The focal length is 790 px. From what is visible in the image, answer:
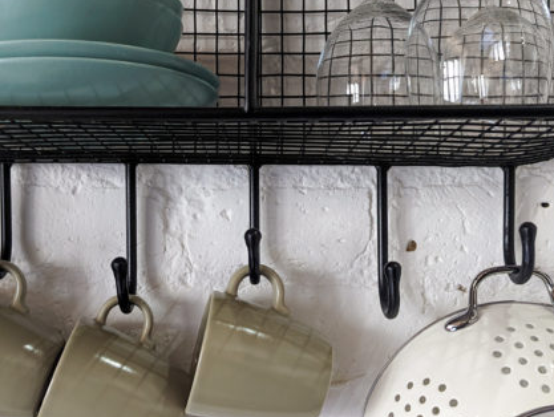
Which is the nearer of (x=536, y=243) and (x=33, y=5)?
(x=33, y=5)

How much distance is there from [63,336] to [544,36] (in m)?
0.54

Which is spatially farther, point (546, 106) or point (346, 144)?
point (346, 144)

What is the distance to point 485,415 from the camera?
2.31ft

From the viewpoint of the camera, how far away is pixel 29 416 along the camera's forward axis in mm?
739

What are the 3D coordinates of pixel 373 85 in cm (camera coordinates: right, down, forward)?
(8, -11, 70)

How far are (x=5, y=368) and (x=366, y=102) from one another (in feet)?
1.35

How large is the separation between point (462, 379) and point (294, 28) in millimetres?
393

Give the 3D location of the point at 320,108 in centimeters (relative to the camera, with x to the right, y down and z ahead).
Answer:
(3, -8, 60)

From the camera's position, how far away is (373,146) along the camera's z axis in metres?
0.74

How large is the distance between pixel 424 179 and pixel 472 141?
0.46ft

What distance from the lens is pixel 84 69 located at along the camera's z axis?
57cm

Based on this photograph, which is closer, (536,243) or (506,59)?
(506,59)

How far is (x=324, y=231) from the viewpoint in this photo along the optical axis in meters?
0.84

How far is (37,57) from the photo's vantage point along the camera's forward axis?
57cm

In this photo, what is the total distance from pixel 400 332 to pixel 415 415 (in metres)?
0.12

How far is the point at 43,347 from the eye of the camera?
752 millimetres

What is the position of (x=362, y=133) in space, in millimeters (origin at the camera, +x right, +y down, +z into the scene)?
(71, -63, 666)

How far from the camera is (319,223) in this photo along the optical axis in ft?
2.75

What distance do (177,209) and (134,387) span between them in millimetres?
202

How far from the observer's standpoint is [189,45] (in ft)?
2.75
